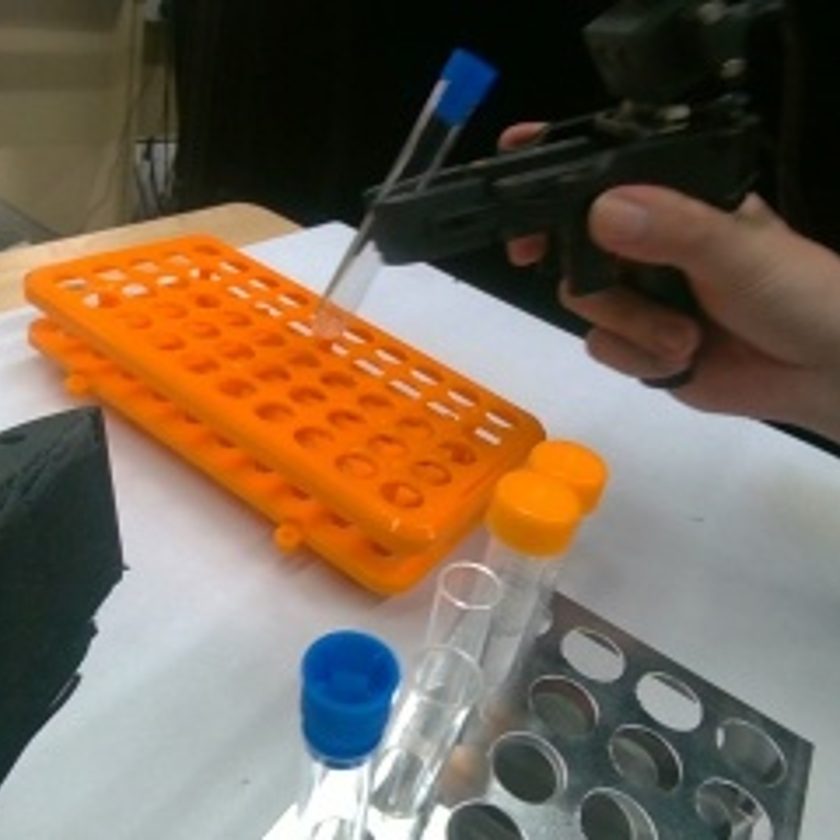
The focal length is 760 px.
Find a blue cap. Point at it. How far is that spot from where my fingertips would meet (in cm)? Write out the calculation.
Where the fingertips would meet: at (474, 470), depth: about 11.4 cm
Blue cap: at (351, 670), depth: about 13.2 cm
Forward = object depth - fingertip depth = 13.2 - 11.4 = 1.8 cm
Right of the fingertips: about -2.0 cm
Down from the fingertips: about 3.6 cm
Total distance = sqrt(forward^2 + right^2 + down^2) = sqrt(1.8^2 + (-2.0)^2 + 3.6^2) = 4.5 cm
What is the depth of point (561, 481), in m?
0.192
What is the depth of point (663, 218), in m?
0.249
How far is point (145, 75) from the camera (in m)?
1.673
